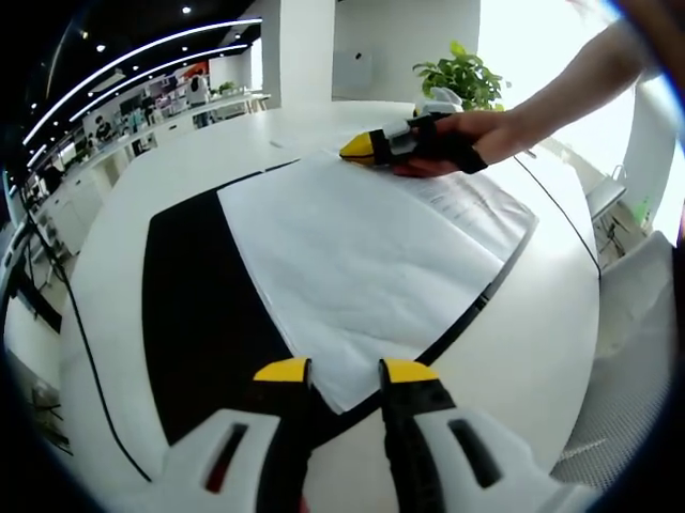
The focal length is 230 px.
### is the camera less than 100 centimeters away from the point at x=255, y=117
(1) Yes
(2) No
1

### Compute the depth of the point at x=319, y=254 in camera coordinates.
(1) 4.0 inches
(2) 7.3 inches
2

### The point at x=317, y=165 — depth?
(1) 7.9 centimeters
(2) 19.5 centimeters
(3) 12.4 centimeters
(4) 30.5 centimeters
4

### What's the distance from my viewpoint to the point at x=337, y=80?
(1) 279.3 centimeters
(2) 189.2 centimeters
1

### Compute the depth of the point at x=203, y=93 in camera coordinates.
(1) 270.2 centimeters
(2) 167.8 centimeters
1

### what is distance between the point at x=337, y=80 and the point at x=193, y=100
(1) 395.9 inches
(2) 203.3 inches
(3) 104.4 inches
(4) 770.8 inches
3

